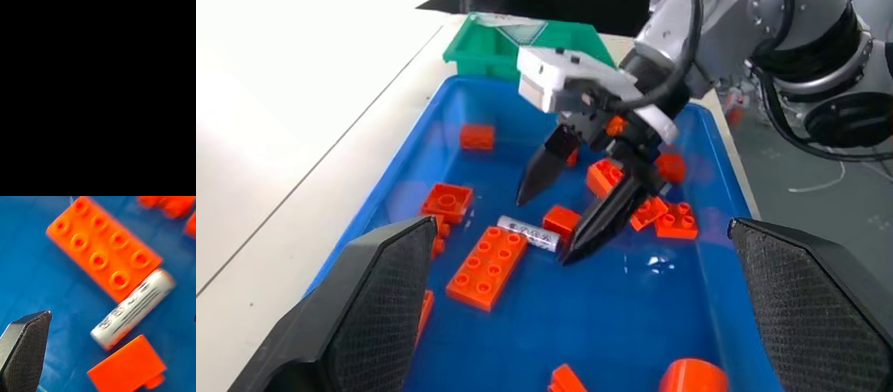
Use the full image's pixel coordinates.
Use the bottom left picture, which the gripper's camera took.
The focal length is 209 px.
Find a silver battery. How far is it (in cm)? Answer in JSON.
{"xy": [133, 308], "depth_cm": 11.1}
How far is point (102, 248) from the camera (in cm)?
12.3
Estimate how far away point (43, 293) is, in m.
0.137
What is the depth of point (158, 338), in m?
0.121
